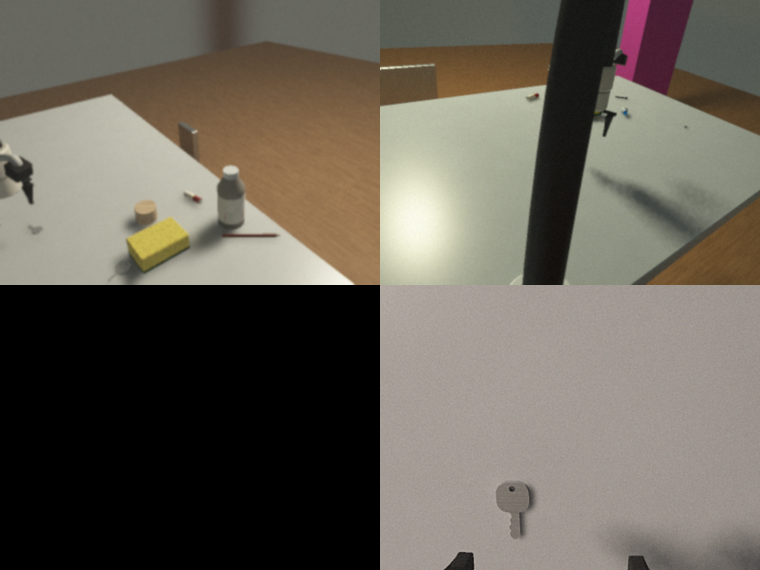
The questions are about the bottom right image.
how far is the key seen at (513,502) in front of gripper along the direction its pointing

About 6.8 cm

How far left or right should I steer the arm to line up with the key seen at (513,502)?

3.0 cm left

